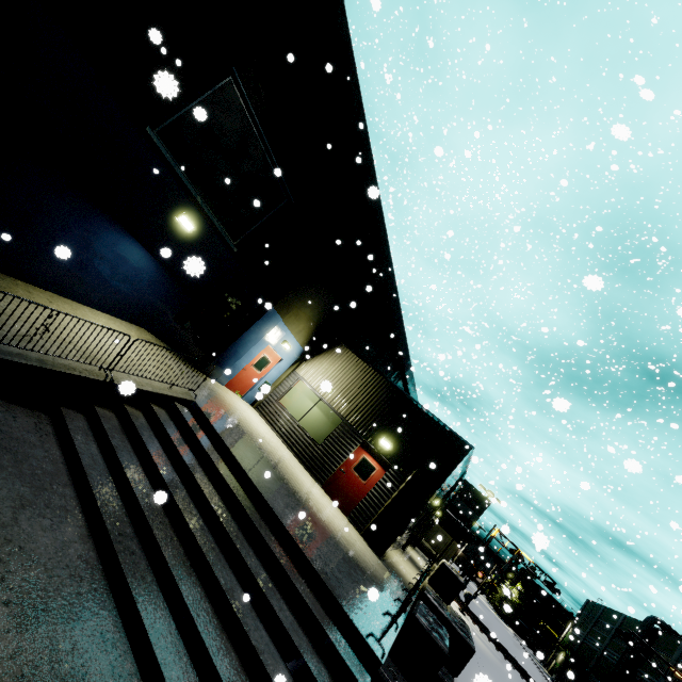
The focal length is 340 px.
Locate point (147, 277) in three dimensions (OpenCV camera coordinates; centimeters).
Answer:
(-548, -180, 966)

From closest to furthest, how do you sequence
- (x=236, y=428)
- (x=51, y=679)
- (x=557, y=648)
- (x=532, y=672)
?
(x=51, y=679) < (x=236, y=428) < (x=532, y=672) < (x=557, y=648)

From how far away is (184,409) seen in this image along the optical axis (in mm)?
8344

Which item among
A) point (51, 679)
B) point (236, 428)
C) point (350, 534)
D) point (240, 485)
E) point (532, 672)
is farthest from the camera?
point (532, 672)

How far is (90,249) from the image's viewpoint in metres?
8.35

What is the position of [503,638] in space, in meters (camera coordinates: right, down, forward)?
(22.12, 40.53, 46.41)

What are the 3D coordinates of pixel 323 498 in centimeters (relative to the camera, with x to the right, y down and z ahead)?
(-63, 559, 1212)

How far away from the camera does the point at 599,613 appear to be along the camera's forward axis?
59000mm

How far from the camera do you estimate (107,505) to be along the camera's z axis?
17.1ft

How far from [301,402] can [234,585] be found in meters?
10.2

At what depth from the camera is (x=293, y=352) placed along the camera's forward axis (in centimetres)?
1579

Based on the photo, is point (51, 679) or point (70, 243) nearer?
point (51, 679)

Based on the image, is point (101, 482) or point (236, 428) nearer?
point (101, 482)

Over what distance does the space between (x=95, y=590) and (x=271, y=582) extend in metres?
2.56

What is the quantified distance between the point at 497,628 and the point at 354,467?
59.4 m

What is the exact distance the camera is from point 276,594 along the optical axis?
18.2ft

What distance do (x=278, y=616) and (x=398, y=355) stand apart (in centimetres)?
1932

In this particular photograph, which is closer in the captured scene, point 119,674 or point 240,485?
point 119,674

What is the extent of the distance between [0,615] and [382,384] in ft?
41.3

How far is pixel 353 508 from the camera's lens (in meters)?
12.8

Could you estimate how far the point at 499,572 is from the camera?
30922mm

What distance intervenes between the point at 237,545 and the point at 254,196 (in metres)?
9.40

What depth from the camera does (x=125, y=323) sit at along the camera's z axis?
32.1ft
